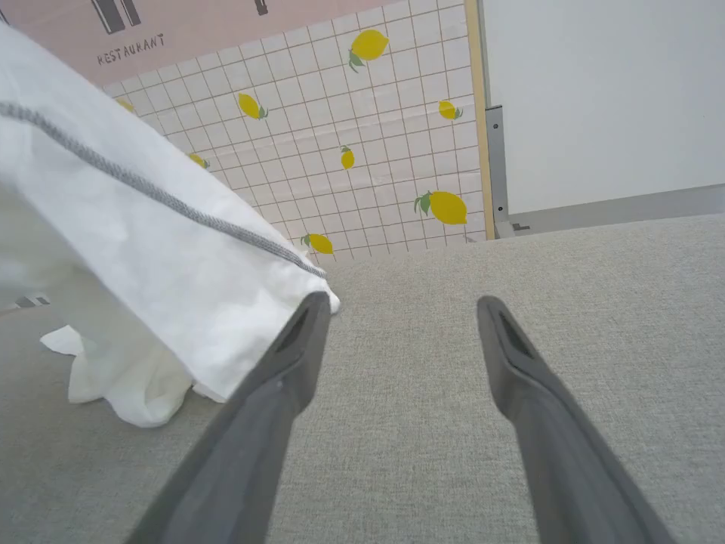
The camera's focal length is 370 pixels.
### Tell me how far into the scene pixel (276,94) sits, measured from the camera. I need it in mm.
Looks like 796mm.

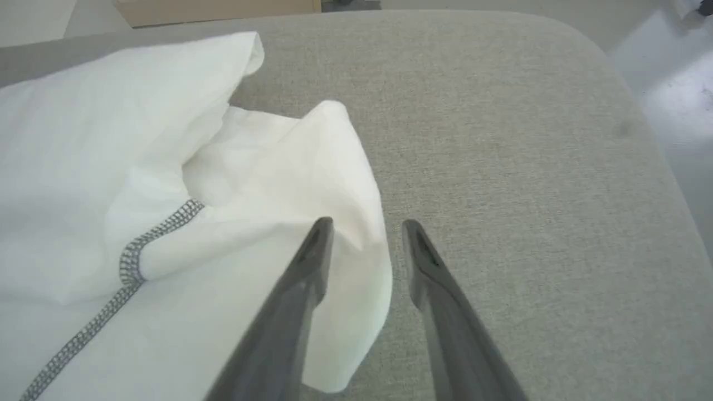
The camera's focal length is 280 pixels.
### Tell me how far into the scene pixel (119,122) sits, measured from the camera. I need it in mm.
Looks like 140mm.

